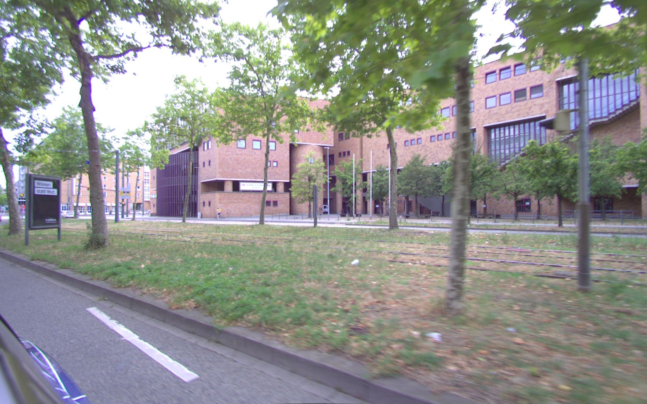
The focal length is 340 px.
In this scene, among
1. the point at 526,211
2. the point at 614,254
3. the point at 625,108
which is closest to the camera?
the point at 614,254

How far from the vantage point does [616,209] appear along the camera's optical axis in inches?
1501

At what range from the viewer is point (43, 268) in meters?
7.74

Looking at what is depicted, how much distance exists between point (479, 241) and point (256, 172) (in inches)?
1845

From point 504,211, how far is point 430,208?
9871 millimetres

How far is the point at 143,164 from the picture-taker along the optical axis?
36294 mm

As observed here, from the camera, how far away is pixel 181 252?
941 cm

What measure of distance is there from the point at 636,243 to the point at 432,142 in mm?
43614

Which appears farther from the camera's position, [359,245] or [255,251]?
[359,245]

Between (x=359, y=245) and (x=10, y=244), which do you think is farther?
(x=10, y=244)

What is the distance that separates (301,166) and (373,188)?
11.2m

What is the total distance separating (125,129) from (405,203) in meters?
44.5

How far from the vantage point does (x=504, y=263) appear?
25.4 ft

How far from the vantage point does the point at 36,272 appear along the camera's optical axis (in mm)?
7819

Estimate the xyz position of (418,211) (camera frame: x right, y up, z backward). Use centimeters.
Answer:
(1218, -124, -4093)

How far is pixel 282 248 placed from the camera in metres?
11.0

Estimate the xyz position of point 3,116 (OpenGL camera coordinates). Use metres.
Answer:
(-15.13, 3.93, -16.14)

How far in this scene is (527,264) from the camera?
7556 millimetres

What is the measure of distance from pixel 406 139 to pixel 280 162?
70.5 feet

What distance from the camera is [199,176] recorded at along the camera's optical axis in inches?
2321

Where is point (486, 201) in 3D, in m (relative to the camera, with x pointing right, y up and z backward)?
(20.41, -0.08, -40.91)

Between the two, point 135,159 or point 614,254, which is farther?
point 135,159

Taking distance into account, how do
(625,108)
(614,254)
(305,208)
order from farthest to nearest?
(305,208) → (625,108) → (614,254)
